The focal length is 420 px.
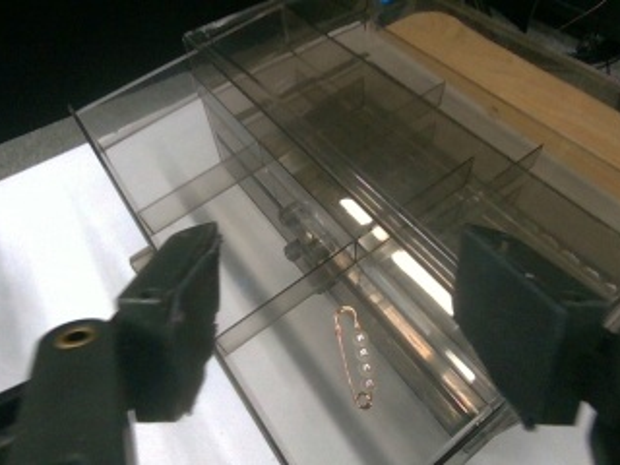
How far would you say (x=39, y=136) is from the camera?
4.239 ft

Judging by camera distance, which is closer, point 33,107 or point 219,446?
point 219,446

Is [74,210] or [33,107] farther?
[33,107]

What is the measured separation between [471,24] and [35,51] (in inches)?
50.13

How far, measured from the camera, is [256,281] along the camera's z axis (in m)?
0.256

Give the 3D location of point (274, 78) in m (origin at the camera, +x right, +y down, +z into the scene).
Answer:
(-0.021, -0.089, 0.243)

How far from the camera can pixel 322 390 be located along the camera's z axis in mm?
218

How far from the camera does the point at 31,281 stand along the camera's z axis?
0.860 ft

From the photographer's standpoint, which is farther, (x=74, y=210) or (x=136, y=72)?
(x=136, y=72)

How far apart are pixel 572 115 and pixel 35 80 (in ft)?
4.522

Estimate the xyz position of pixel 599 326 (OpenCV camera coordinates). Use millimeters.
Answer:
(46, 15, 68)

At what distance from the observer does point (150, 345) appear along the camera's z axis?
66mm

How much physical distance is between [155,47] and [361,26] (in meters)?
1.208

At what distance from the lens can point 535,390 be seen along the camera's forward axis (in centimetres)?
7.3

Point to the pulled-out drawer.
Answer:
[177,183]

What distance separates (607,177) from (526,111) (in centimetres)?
4.9

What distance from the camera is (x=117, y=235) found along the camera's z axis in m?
0.280

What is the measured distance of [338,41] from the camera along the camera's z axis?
0.238 meters

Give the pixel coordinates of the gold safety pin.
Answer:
[353,355]
